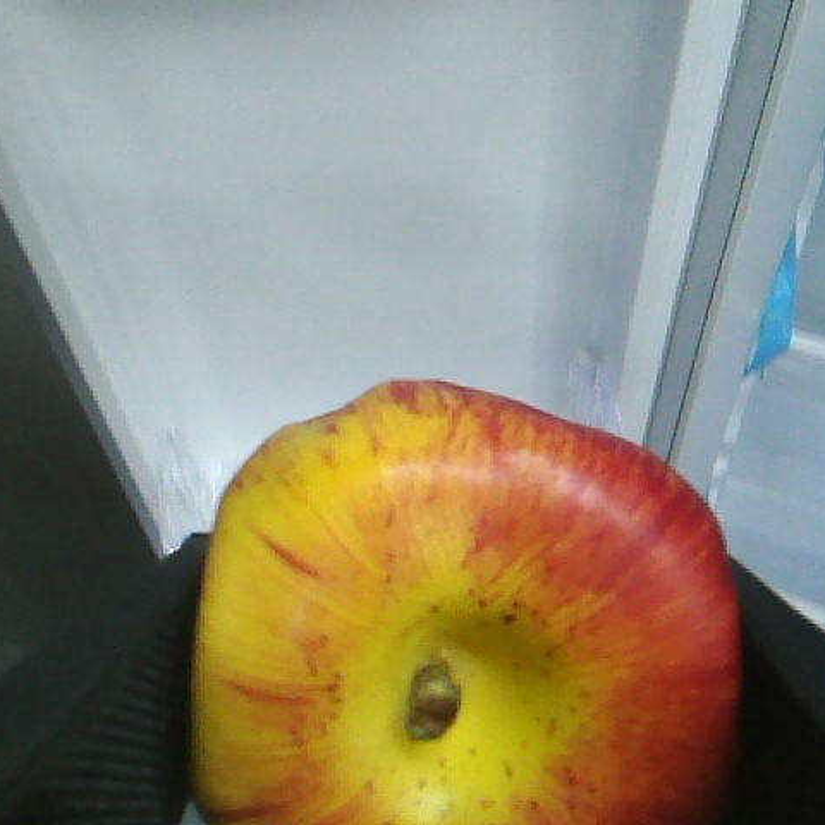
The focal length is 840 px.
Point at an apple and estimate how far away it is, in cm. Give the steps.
Location: (466, 609)
Edge pixels: (201, 603), (736, 603)
Apparent size = 736 − 201 = 535 px
Real size ≈ 5.9 cm
Distance = focal length × real size ÷ apparent size = 840 × 5.9 ÷ 535 = 9.3 cm
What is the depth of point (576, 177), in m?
0.450
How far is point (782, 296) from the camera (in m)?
0.760
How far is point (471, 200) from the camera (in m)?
0.451
